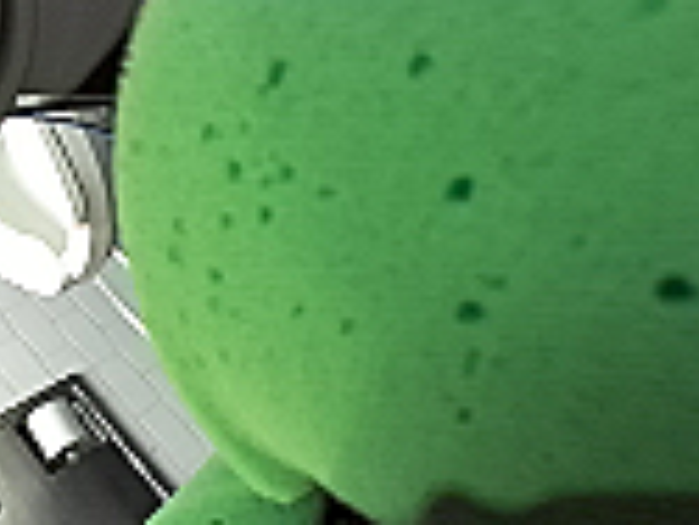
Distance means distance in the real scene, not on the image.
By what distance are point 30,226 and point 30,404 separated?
17.21 inches

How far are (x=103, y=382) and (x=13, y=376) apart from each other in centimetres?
18.3

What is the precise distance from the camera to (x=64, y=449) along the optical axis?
92.6 centimetres

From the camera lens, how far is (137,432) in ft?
3.298

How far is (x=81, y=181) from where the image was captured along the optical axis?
61.9 centimetres

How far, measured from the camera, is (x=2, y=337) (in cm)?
101.0

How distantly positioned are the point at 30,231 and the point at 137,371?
460mm

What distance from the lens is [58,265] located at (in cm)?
71.6

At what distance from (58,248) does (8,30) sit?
0.713 metres

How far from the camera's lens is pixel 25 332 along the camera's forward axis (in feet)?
3.401

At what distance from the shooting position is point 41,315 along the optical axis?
1.074m

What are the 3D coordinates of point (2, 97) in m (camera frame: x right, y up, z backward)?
(-0.102, 0.049, -0.133)

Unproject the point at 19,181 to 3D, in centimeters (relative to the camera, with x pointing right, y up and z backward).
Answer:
(-57.3, 14.2, -78.9)

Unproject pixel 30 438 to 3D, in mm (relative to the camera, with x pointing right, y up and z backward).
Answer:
(-647, -359, -920)

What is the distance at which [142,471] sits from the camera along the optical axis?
965 millimetres

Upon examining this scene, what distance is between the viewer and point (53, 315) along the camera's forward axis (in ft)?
3.561
